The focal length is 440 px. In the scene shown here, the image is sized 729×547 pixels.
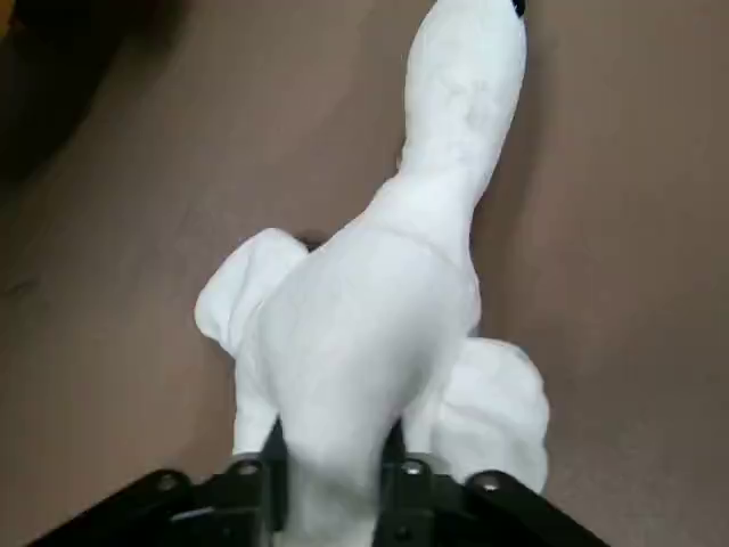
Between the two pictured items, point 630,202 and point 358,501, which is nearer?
point 358,501

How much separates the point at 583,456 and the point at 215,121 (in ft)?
0.802

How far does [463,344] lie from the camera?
150 millimetres

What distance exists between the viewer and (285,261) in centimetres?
17.7

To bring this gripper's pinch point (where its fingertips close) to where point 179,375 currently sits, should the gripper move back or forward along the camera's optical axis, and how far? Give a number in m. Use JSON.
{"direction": "forward", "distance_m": 0.068}

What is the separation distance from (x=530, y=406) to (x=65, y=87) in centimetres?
26.5

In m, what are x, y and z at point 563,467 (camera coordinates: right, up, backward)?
(0.096, -0.093, -0.213)

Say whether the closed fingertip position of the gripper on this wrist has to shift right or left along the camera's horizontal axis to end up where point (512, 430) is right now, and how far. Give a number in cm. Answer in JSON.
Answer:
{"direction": "right", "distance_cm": 5.6}

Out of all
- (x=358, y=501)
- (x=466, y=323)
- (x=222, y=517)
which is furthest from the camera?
(x=466, y=323)

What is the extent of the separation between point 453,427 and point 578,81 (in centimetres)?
17.4

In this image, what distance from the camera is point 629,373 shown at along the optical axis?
211 millimetres

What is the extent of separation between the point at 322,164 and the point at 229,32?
81 millimetres

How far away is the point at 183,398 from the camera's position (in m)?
0.224

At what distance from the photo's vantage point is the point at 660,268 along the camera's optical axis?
209 millimetres

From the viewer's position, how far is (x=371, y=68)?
0.703 ft

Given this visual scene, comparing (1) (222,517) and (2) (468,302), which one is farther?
(2) (468,302)

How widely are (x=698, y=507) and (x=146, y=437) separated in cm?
27.4

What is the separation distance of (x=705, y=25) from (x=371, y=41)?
0.156 meters

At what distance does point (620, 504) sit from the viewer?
8.33 inches

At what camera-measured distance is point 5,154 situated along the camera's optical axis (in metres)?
0.229

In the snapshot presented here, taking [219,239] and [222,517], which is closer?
[222,517]

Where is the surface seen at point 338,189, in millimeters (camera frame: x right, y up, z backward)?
(-13, 42, -216)

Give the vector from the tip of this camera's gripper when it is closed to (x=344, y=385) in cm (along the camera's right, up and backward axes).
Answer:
(0.2, 2.2, 2.5)

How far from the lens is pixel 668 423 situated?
0.689ft

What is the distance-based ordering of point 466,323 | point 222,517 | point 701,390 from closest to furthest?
point 222,517 → point 466,323 → point 701,390

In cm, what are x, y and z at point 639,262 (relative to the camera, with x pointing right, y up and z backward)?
(13.1, 0.6, -20.9)

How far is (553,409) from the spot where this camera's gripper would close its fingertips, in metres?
0.115
